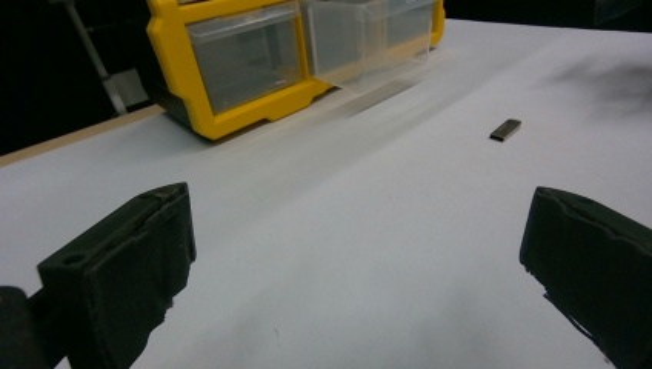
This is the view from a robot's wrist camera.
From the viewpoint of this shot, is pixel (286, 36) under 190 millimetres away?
no
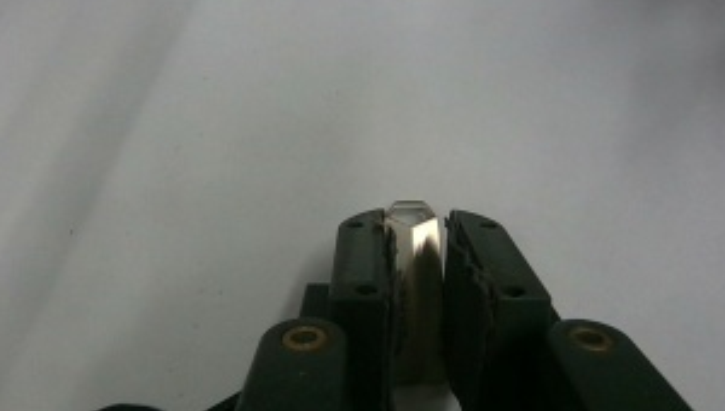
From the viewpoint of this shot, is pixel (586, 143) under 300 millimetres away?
yes
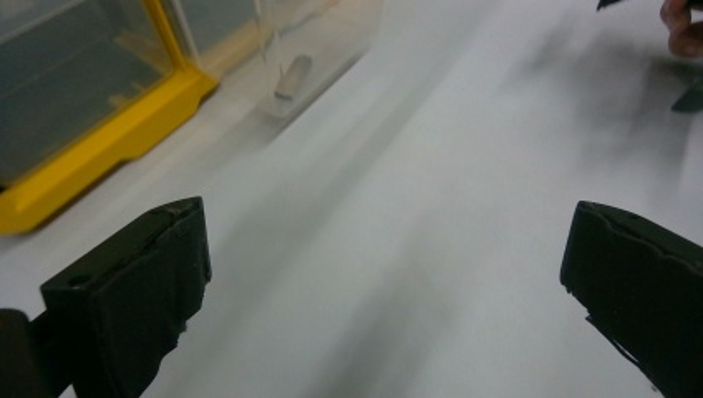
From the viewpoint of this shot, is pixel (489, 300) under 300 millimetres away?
yes
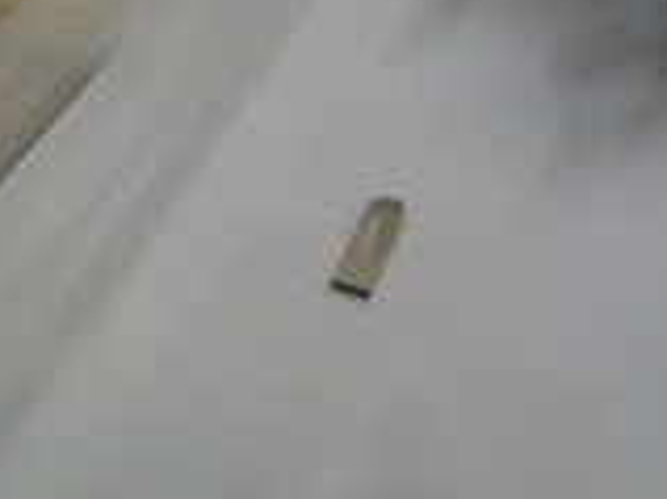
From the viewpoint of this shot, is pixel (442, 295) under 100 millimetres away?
no
